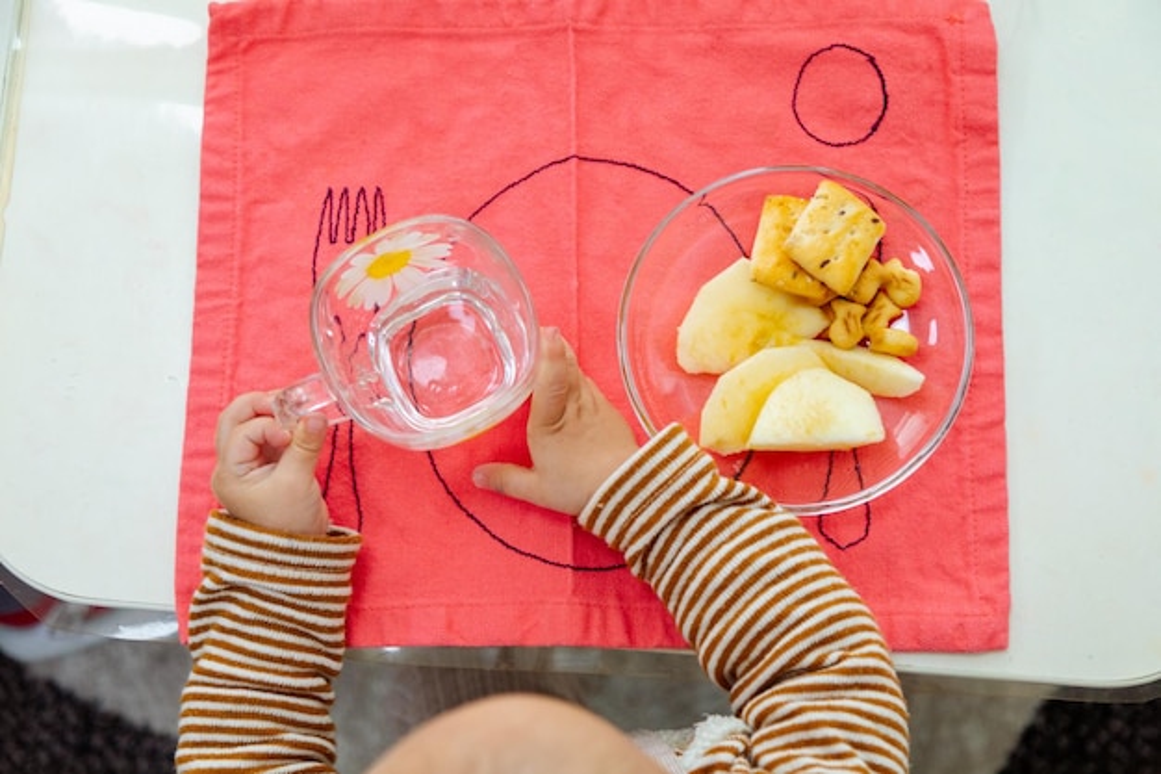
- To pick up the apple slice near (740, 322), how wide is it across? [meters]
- 0.042m.
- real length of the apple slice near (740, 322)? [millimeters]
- 67mm.
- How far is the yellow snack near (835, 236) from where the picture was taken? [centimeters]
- 70.7cm.
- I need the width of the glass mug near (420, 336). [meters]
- 0.105m.
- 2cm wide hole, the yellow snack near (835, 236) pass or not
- No.
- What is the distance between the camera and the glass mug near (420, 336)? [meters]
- 0.741m.
